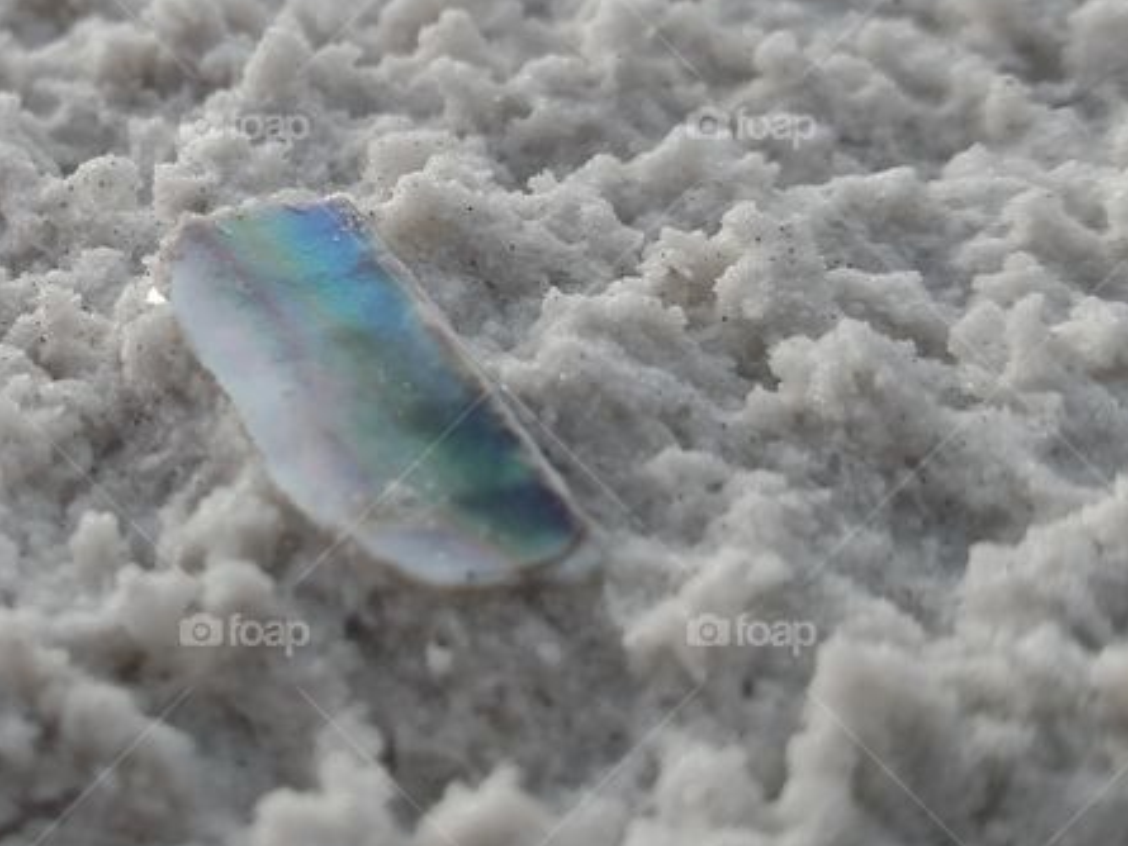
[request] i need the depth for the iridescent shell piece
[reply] 4.6 inches
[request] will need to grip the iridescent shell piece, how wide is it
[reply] 0.3 inches
